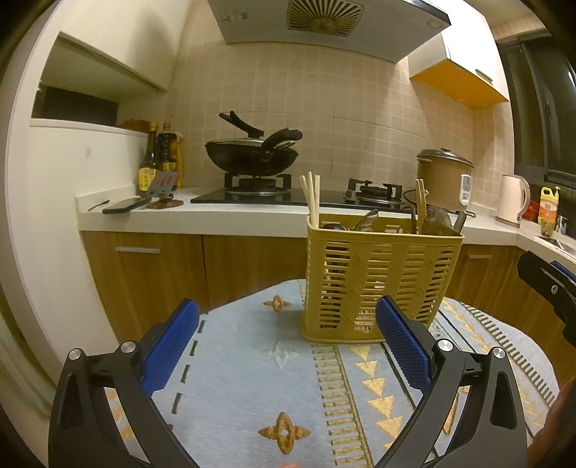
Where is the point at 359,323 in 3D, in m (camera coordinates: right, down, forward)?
(0.085, 0.101, 0.240)

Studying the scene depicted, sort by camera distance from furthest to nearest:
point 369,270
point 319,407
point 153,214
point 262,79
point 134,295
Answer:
point 262,79
point 134,295
point 153,214
point 369,270
point 319,407

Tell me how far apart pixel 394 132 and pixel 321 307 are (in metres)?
1.05

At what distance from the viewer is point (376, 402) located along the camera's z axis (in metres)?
0.16

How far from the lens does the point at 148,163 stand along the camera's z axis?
2.137ft

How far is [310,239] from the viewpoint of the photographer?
0.21 meters

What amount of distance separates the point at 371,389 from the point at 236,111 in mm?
1067

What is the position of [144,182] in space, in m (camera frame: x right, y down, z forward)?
(-0.518, -0.202, 0.659)

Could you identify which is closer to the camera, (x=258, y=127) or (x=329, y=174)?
(x=258, y=127)

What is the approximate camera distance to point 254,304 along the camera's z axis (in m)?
0.33

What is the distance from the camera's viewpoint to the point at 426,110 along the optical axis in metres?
0.89

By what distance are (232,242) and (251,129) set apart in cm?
41.4

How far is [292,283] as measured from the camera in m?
0.40

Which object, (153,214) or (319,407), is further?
(153,214)

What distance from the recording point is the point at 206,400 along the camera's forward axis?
163mm

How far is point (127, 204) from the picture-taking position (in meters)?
0.43

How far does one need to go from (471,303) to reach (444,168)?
52.3 cm
